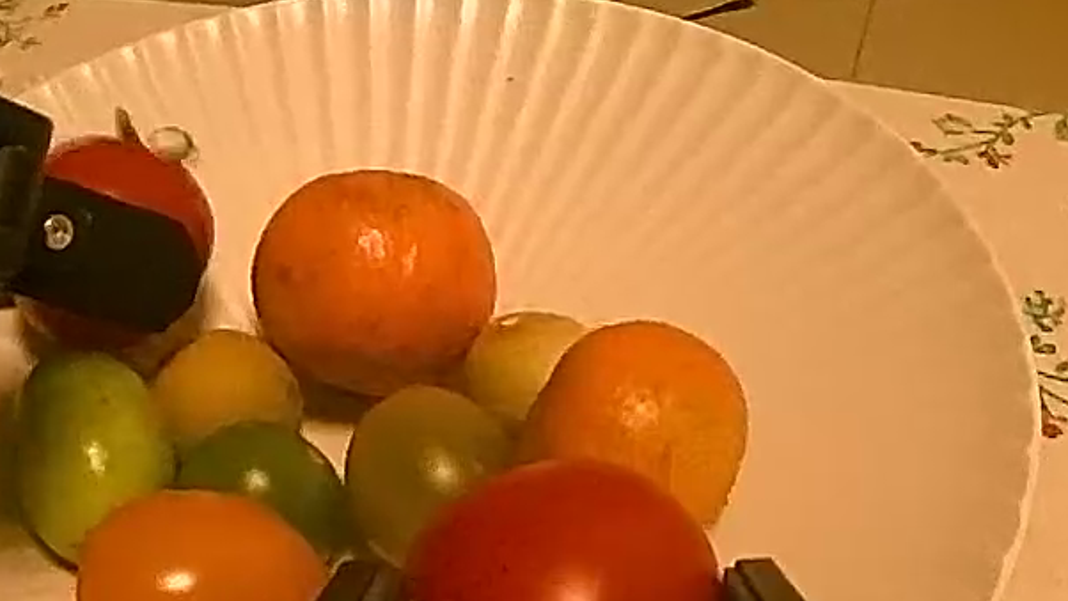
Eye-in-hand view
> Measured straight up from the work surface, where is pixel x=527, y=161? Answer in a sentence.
Its height is 0.8 inches.
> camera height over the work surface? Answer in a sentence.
It's 7.0 inches up.
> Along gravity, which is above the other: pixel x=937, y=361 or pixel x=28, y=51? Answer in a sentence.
It's pixel x=937, y=361.
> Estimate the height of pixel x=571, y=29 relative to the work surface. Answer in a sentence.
Its height is 1.3 inches.
